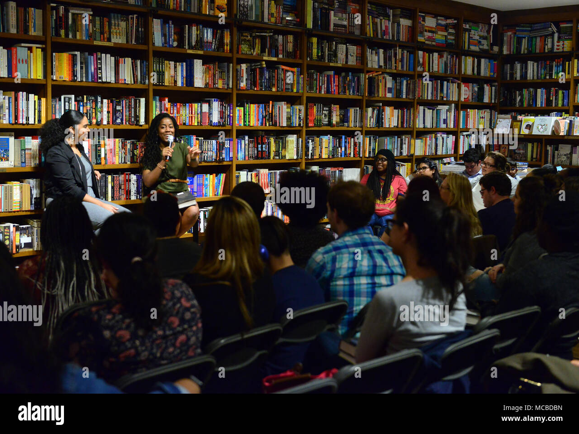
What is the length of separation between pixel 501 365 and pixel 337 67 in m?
5.71

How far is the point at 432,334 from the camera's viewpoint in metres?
2.01

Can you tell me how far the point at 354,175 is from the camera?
24.4ft

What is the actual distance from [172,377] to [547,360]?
1171 millimetres

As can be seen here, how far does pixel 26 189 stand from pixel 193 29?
220 centimetres

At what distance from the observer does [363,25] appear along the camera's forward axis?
7.28 metres

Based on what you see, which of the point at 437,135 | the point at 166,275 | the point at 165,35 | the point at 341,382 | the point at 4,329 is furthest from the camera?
the point at 437,135

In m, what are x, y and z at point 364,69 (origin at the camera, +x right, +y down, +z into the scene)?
(0.92, -1.82, 7.36)

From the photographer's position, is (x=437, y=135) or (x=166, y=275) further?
(x=437, y=135)

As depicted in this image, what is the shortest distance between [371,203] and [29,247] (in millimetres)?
3458

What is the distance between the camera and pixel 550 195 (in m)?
3.53

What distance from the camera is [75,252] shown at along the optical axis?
2.48 m

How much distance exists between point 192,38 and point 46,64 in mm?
1468

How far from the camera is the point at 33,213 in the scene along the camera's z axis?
16.7ft

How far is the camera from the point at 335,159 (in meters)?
7.23

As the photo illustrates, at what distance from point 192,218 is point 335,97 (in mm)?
2507

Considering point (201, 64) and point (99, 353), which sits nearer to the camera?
point (99, 353)

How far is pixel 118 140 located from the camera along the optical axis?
5.51m

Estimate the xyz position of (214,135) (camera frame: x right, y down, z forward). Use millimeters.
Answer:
(-797, -866, 6353)

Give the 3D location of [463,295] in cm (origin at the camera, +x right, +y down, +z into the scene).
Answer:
(62, 28, 213)

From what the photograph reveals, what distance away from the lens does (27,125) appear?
495cm

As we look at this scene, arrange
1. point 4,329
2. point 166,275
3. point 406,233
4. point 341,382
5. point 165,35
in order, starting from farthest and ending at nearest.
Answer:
point 165,35, point 166,275, point 406,233, point 341,382, point 4,329
